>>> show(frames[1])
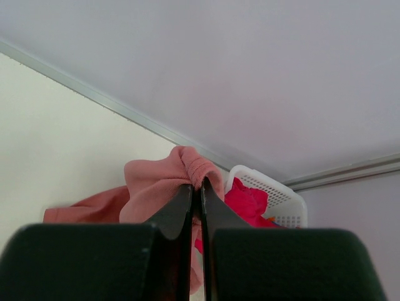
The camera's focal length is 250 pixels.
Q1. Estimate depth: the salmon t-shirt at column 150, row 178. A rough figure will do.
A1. 16 centimetres.

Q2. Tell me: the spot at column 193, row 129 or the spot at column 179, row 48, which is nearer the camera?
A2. The spot at column 179, row 48.

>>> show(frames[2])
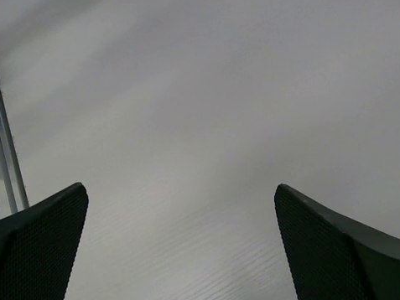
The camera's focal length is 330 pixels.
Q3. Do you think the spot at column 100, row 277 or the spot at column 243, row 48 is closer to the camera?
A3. The spot at column 100, row 277.

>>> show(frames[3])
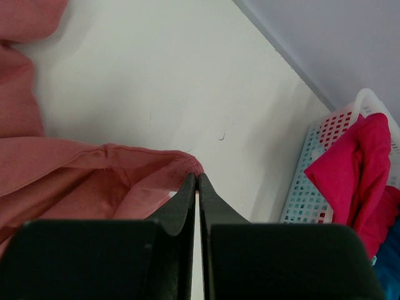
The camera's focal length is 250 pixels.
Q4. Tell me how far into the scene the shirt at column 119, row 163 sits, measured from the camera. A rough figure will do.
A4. 20 centimetres.

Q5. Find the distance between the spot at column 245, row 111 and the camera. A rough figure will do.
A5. 38 centimetres.

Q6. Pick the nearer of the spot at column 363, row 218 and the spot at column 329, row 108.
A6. The spot at column 363, row 218.

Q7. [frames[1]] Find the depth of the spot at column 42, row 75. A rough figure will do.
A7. 49 centimetres.

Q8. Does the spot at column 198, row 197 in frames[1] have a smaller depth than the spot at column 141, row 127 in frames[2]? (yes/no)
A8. Yes.

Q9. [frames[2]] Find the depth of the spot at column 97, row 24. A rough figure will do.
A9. 53 centimetres.

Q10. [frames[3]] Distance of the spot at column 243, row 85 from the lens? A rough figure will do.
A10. 38 centimetres.

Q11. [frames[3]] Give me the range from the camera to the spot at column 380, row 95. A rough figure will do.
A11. 46 centimetres.

